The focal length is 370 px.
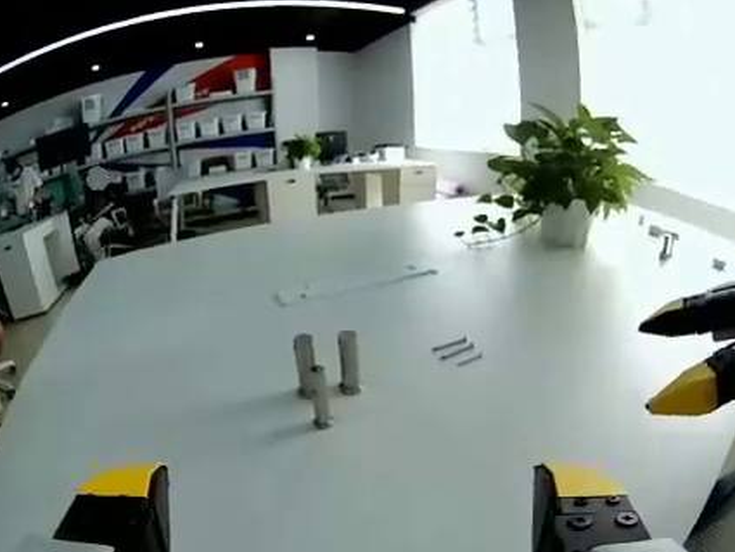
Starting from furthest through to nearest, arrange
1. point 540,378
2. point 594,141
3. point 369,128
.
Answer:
point 369,128
point 594,141
point 540,378

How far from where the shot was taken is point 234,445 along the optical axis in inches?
11.31

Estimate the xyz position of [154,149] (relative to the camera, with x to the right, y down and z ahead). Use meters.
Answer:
(-2.909, -1.838, 4.276)

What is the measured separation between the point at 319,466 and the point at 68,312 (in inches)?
25.33

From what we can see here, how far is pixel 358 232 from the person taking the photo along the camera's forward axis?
963 millimetres

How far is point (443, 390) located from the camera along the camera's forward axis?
36.1 centimetres

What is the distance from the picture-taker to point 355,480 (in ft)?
0.838

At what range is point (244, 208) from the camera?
188.53 inches

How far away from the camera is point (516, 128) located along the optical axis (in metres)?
0.827

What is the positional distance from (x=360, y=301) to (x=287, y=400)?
242 millimetres

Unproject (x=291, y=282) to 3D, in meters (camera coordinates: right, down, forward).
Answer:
(-0.135, 0.012, 0.646)

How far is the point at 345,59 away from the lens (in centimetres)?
534.4

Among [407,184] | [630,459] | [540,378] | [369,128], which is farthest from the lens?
[369,128]

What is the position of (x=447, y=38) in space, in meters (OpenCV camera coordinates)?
(0.954, -2.763, 3.543)

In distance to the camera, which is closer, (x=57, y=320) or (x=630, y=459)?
(x=630, y=459)

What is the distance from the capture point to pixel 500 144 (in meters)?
3.284

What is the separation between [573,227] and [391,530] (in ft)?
2.677

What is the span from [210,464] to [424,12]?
499.6cm

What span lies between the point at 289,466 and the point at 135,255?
0.902 meters

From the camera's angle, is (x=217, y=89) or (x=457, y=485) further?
(x=217, y=89)

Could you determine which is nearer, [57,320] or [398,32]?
[57,320]

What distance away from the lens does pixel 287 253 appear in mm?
810

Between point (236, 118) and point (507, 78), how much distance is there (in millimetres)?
3623
